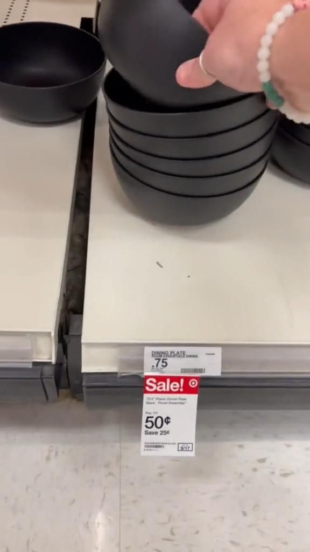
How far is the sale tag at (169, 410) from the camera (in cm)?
63.3
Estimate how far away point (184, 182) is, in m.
0.627
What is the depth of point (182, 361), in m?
0.600
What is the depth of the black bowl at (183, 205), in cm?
65.5
